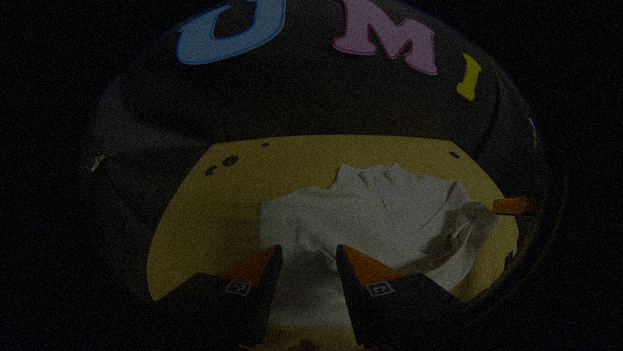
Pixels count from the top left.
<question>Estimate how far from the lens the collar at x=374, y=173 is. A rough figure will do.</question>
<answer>36 cm.</answer>
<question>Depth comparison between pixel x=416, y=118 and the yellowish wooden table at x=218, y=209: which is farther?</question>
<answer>Pixel x=416, y=118.</answer>
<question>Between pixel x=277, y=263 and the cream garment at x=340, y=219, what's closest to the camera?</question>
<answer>Pixel x=277, y=263.</answer>
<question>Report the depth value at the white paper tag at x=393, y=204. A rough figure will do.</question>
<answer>27 cm.</answer>
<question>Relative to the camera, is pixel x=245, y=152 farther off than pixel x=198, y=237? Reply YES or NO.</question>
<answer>YES.</answer>
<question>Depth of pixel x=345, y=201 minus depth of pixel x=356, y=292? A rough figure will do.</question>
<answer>20 cm.</answer>
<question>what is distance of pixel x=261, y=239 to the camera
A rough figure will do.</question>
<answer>23 cm.</answer>
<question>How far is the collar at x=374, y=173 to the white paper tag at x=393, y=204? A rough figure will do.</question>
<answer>11 cm.</answer>
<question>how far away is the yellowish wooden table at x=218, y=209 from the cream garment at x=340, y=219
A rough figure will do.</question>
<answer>25 cm.</answer>
